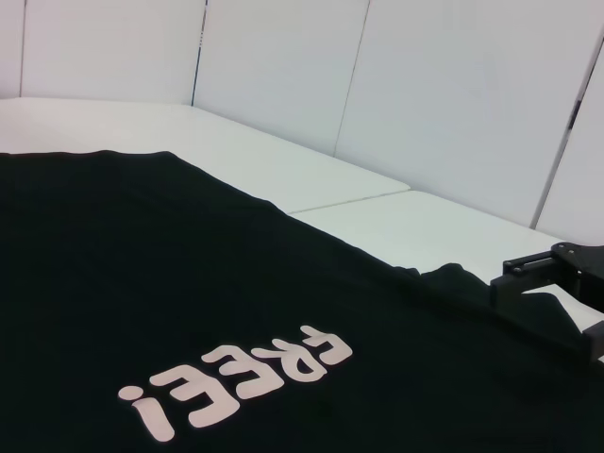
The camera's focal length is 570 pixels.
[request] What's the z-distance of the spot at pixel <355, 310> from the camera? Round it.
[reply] 48 centimetres.
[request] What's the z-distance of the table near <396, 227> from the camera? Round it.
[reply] 74 centimetres.
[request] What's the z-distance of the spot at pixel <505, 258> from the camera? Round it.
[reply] 71 centimetres.
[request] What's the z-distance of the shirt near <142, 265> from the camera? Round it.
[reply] 48 centimetres.
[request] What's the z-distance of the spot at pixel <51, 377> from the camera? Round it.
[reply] 32 centimetres.
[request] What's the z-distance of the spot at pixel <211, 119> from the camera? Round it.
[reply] 113 centimetres.
